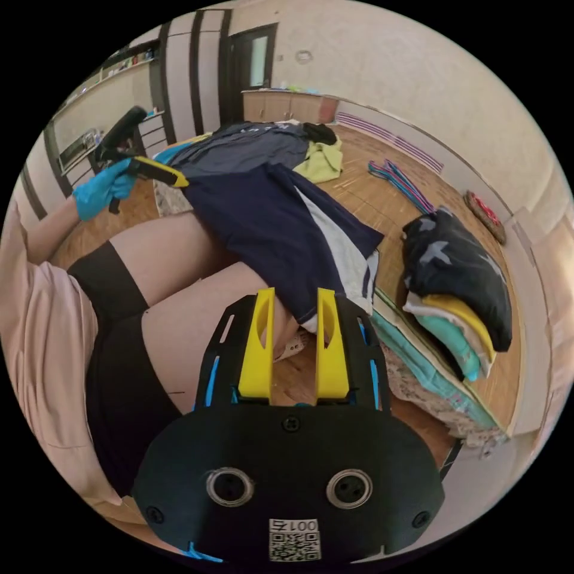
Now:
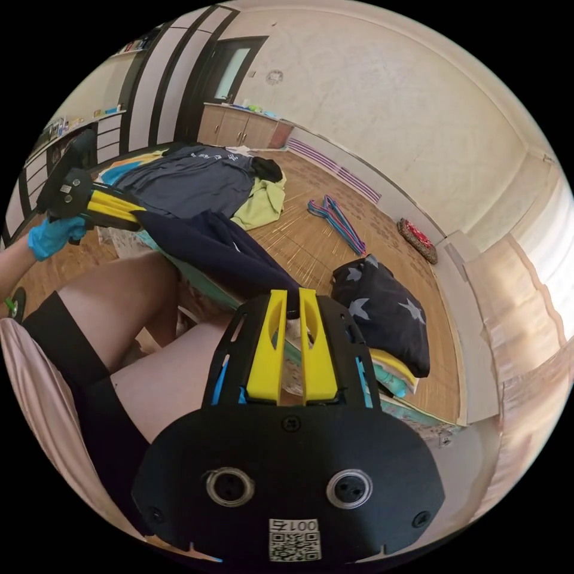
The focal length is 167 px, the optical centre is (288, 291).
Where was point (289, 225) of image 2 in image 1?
[350, 183]
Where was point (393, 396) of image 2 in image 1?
[463, 379]
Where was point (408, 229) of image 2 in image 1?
[475, 203]
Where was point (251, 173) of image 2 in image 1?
[304, 137]
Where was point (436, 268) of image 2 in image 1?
[505, 249]
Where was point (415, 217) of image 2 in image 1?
[481, 190]
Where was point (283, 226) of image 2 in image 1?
[345, 183]
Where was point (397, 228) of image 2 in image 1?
[464, 201]
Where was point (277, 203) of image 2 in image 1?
[335, 163]
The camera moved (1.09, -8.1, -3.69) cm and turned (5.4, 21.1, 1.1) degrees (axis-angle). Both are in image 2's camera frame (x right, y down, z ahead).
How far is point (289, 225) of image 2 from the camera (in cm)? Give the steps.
Match in image 1: (350, 183)
Lens distortion: too large to triangulate
Estimated depth: about 61.4 cm
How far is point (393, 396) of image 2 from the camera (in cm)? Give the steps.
Match in image 1: (463, 379)
Lens distortion: too large to triangulate
Estimated depth: about 39.2 cm
